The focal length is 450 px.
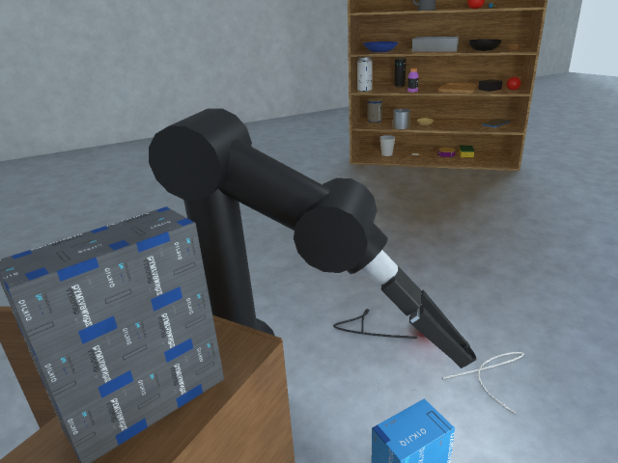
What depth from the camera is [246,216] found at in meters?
1.729

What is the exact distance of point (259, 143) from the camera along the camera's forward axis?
2.678m

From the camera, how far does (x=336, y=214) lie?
62.3cm

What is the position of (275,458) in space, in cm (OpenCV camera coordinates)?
(-4.6, 31.6, 62.7)

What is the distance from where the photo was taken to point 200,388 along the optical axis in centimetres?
50.6

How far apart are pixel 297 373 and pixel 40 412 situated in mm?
466

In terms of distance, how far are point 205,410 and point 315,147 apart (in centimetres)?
217.4

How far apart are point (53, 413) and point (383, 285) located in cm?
58.9

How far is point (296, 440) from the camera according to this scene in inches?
32.24

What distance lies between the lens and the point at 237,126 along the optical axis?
27.09 inches

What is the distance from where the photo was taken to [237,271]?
0.739 metres

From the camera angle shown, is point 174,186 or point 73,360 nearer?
point 73,360

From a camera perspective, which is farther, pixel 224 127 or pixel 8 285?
pixel 224 127

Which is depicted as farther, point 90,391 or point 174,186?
point 174,186

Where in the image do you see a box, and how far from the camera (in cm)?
(116, 325), 41.5 cm

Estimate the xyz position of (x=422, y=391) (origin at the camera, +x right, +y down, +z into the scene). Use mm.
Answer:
(231, 325, 901)

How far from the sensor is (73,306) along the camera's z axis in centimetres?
38.4

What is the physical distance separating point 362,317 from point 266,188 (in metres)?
0.582
